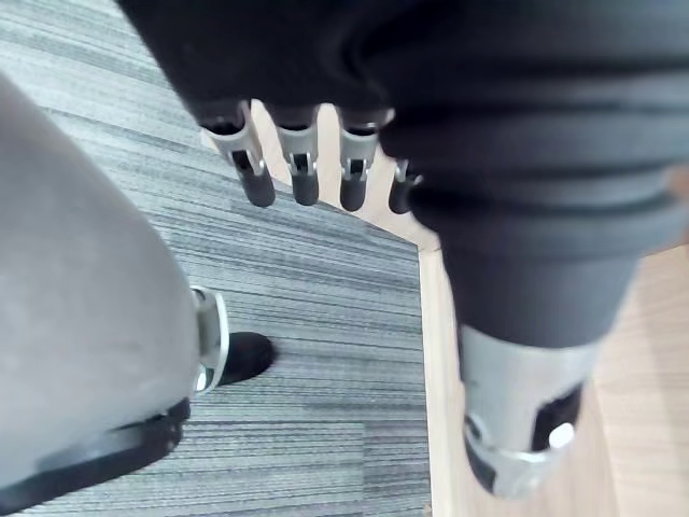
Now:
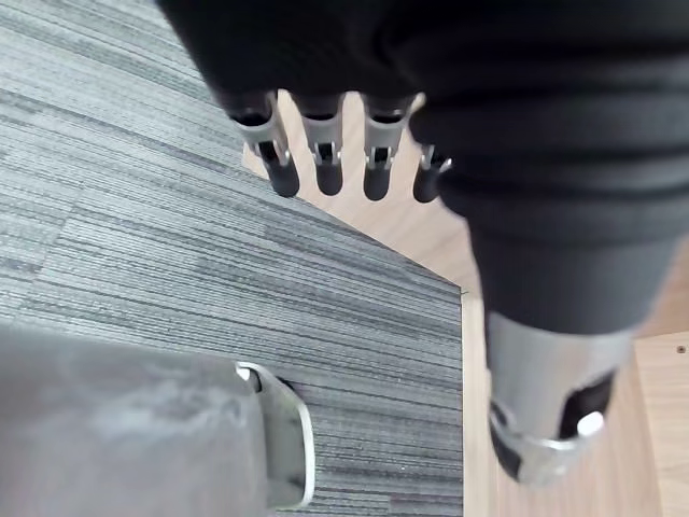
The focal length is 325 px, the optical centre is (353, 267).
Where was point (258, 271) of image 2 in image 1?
[229, 242]
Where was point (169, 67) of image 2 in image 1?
[123, 55]
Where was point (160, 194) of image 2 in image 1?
[128, 177]
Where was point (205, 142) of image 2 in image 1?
[165, 126]
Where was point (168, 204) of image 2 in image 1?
[137, 186]
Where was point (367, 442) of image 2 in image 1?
[340, 381]
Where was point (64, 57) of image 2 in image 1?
[20, 54]
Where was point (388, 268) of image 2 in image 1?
[349, 233]
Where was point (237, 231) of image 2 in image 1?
[205, 207]
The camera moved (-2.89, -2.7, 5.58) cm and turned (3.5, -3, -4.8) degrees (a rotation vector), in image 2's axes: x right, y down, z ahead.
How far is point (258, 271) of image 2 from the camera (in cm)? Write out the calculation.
Same point in image 1: (229, 242)
Lens distortion: small
With the camera's turn undone = (229, 242) rotated by (-3.5, 3, 4.8) degrees = (250, 253)
Parallax in y = 253 - 271 = -18 px
Pixels from centre = 253 - 267 = -14 px
Depth = (focal length * move down - pixels from centre * move ahead) / parallax = (325 * (-2.7) - (-14) * 5.58) / (-18) = (-877.5 - (-78.12)) / (-18) = -799.38 / (-18) = 44.4 cm
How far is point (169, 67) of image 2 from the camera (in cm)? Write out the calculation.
Same point in image 1: (123, 55)
Lens distortion: small
With the camera's turn undone = (123, 55) rotated by (-3.5, 3, 4.8) degrees = (172, 72)
Parallax in y = 72 - 67 = 5 px, too small to triangulate
Depth by eye: about 50.3 cm
